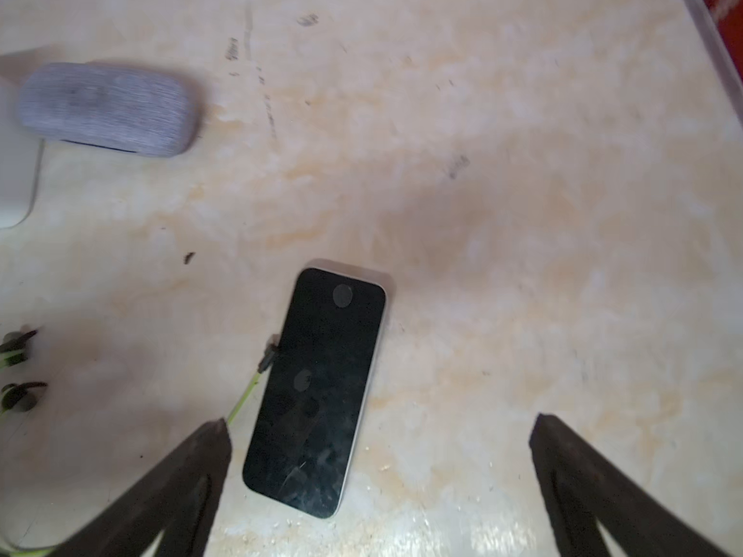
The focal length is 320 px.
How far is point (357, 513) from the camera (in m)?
0.21
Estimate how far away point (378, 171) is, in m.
0.26
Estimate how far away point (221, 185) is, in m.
0.28
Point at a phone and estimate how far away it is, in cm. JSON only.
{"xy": [298, 457], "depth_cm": 22.0}
